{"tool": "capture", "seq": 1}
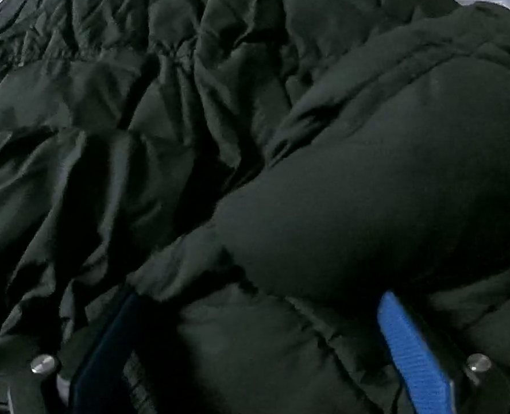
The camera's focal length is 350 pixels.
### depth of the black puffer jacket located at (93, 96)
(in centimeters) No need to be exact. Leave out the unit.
18

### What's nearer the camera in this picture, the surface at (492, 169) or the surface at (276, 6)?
surface at (492, 169)

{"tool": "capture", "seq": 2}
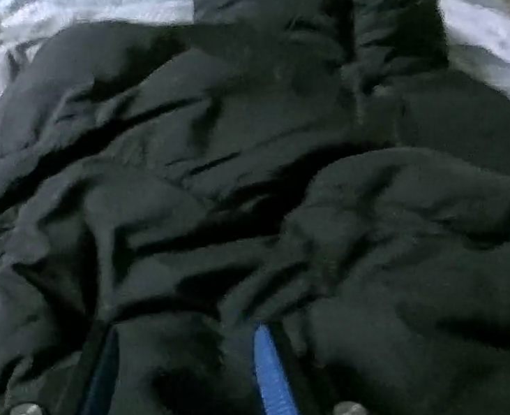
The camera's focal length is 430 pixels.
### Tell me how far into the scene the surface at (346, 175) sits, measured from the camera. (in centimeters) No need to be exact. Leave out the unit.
18

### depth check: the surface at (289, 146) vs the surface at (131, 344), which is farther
surface at (289, 146)

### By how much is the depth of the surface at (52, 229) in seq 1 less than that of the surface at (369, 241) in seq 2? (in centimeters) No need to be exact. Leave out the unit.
4

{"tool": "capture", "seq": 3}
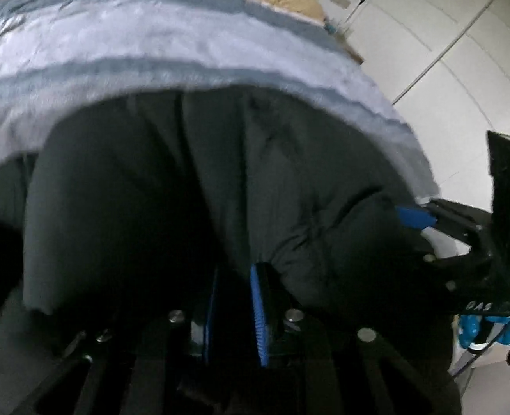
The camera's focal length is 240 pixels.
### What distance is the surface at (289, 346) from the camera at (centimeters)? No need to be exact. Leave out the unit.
7

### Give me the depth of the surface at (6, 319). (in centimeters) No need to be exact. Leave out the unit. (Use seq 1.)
10

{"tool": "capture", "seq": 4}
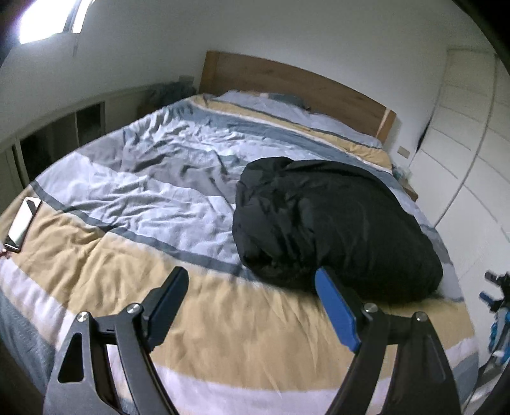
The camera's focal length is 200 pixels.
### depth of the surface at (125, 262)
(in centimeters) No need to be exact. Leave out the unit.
28

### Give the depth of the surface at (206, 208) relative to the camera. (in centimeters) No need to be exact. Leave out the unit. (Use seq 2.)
17

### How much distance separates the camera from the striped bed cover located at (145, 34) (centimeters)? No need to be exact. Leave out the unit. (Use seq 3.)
31

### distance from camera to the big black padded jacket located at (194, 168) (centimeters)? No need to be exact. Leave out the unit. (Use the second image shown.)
17

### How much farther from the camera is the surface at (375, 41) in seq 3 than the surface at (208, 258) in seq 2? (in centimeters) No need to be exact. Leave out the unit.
107

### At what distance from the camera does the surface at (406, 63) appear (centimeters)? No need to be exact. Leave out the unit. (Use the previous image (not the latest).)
108

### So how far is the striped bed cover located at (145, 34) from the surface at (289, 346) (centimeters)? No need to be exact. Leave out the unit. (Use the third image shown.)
47

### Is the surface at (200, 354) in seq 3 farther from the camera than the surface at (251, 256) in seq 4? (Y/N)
N.

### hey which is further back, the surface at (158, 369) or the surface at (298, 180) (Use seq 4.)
surface at (298, 180)

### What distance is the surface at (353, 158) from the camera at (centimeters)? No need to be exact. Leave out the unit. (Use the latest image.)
120

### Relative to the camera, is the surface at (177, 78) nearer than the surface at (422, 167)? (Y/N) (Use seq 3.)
Y.

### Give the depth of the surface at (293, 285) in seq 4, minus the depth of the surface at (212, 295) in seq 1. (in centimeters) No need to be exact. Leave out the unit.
20

